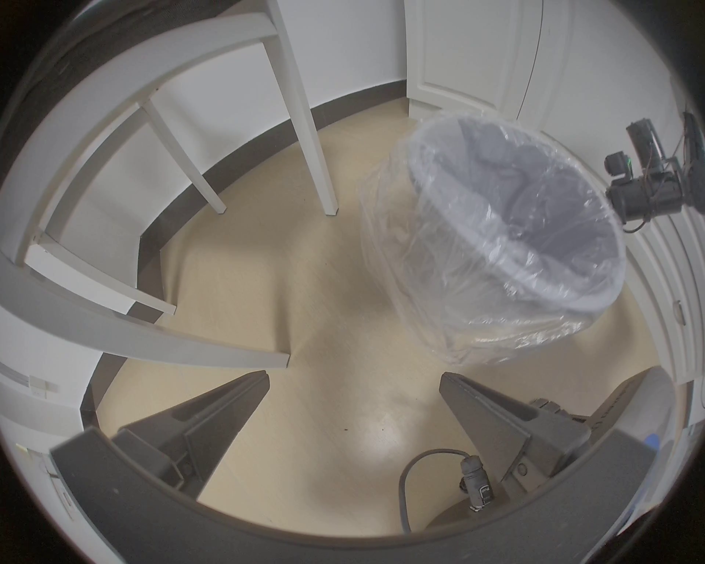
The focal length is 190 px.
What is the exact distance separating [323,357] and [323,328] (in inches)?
1.98

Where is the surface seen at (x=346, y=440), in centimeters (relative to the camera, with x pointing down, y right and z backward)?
(25.2, -1.1, -24.9)

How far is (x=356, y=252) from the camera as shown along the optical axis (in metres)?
0.377

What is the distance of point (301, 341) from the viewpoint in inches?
12.68

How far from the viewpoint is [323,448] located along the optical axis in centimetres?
24.6

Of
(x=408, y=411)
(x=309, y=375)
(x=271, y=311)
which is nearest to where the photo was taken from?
(x=408, y=411)

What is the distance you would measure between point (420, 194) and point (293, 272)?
314 mm

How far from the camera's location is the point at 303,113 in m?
0.214

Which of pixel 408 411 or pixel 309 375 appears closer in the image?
pixel 408 411

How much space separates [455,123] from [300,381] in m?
0.420

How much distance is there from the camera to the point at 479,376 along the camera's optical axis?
258 mm

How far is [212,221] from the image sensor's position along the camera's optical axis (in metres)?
0.488

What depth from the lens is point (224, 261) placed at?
41.8 centimetres

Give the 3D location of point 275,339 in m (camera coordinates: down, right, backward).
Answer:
(0.104, -0.143, -0.329)

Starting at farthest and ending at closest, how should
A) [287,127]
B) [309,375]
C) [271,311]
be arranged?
1. [287,127]
2. [271,311]
3. [309,375]

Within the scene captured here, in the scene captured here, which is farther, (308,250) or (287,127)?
(287,127)

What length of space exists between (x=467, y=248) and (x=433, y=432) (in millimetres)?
296

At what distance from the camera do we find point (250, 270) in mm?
396

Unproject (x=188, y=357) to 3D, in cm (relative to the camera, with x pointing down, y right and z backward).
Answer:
(6.4, -14.1, -12.3)

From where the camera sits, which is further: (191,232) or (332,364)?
(191,232)

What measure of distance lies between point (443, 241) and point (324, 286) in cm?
27.3

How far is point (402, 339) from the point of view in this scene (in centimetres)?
30.2

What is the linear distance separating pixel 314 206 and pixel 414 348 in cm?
38.4
